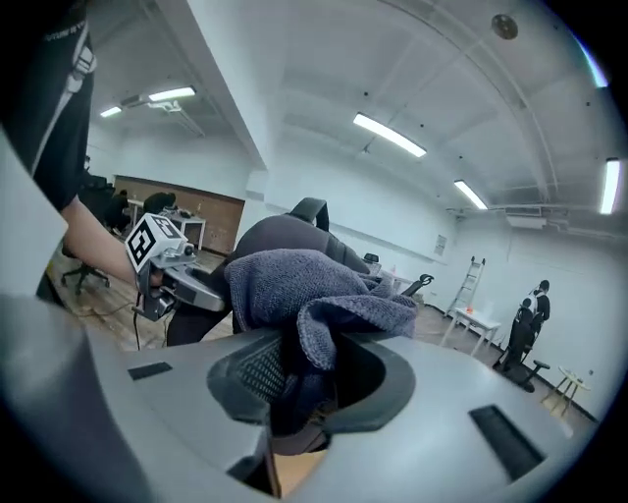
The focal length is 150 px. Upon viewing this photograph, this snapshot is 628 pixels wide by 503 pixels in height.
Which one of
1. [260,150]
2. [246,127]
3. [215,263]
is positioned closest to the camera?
[246,127]

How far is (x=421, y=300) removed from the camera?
3.662m

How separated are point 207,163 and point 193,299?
3980 millimetres

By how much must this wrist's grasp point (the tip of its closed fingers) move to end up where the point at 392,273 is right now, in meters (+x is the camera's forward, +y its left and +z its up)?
(3.495, -2.134, -0.582)

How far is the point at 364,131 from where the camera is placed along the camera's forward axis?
88.77 inches

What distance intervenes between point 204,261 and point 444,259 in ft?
20.697

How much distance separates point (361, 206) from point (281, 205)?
180.9 centimetres

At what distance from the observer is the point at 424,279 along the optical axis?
1.686 metres

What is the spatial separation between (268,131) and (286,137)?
36.77 inches

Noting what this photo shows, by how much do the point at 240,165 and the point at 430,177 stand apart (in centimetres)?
434.4

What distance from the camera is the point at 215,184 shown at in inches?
112.94

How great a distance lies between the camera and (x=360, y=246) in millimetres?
3444

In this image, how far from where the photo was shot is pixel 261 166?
8.446 feet

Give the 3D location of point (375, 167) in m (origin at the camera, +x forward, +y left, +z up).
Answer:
(3.077, -1.508, 1.928)

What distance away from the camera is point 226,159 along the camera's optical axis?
2779 mm

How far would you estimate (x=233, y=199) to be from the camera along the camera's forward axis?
3020 millimetres

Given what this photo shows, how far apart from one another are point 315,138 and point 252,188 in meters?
1.755

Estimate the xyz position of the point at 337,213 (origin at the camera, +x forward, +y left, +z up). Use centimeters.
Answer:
(323.2, -57.7, 79.9)

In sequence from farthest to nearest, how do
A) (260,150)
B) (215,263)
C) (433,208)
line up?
(433,208), (215,263), (260,150)

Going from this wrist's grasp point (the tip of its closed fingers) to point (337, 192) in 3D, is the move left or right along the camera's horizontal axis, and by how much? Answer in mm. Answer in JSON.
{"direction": "right", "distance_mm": 579}

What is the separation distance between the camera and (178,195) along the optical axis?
280.8 centimetres

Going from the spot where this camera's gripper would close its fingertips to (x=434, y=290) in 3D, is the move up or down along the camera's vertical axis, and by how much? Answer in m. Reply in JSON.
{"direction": "down", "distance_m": 1.215}

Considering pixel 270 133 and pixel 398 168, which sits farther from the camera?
pixel 398 168

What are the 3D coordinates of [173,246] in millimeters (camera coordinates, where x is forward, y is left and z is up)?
(188, 222, 5)

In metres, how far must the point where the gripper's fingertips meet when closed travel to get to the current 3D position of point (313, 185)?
3.296

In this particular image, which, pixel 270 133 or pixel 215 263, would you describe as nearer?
pixel 270 133

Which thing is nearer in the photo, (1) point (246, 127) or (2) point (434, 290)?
(1) point (246, 127)
